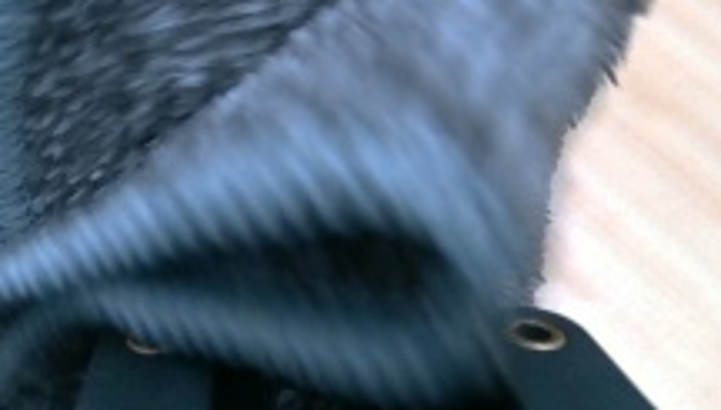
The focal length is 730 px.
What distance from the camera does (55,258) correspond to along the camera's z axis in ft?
0.23

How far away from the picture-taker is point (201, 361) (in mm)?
70

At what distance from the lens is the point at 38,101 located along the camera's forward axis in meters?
0.07

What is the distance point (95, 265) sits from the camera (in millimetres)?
69

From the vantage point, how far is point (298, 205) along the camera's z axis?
0.06m

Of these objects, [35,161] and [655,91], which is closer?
[35,161]

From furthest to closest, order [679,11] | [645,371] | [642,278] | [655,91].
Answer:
[679,11], [655,91], [642,278], [645,371]

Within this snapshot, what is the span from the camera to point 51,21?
0.224ft

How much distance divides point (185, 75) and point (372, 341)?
35 mm

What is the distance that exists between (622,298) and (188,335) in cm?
20.8

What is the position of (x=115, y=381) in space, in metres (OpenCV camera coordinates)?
(-0.023, 0.017, 0.066)

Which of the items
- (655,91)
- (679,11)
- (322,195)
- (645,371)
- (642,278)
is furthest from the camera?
(679,11)

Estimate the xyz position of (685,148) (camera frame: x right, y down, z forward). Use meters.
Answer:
(0.125, -0.023, 0.306)

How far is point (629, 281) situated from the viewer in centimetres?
25.7

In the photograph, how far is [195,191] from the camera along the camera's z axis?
65mm

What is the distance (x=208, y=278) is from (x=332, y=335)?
0.01 meters

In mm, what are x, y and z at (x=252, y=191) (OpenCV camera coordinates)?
(-10, -1, 65)

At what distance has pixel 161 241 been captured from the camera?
0.218 feet

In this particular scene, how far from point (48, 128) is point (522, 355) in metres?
0.05

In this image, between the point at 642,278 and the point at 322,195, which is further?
the point at 642,278

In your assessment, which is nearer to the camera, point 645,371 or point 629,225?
point 645,371

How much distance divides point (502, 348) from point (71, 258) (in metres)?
0.04
